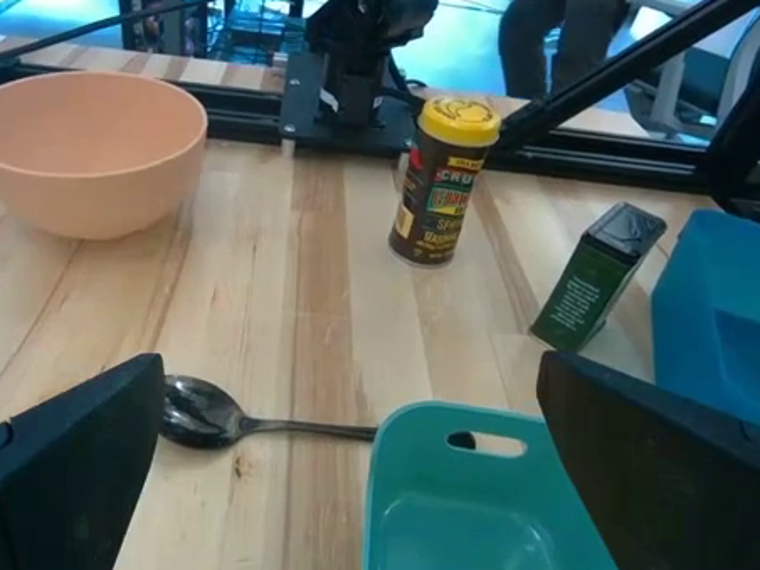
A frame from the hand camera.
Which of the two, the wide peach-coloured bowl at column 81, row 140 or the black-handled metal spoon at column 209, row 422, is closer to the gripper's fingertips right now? black-handled metal spoon
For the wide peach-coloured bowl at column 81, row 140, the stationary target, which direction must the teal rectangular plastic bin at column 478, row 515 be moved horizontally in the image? left
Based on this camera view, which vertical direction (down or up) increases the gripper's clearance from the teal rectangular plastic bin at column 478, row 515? up
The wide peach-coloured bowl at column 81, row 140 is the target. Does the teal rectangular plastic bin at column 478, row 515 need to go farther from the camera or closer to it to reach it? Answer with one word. farther
